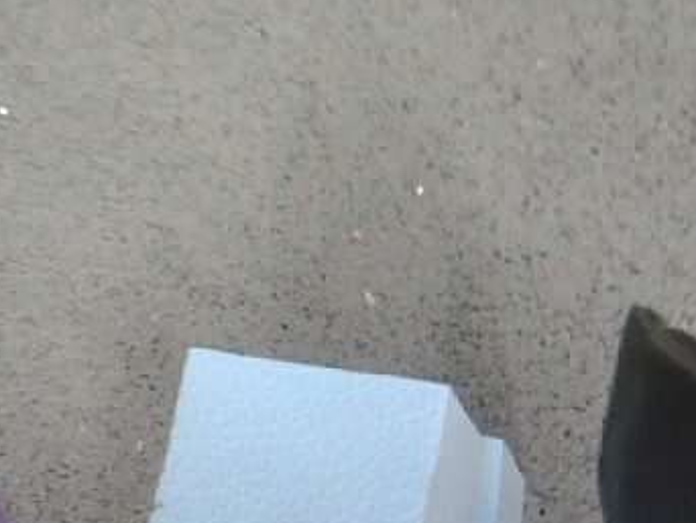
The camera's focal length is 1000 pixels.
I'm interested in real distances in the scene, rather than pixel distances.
Distance, pixel (446, 151) to pixel (611, 340)? Around 8.7 centimeters.
how far away is pixel (446, 151) from the camera in this shot Depth: 36.4 centimeters.
How far is pixel (401, 92) from where the picture was taken? Around 37.7 centimeters.
Let me know the depth of pixel (670, 114). Its depth is about 34.8 centimeters.
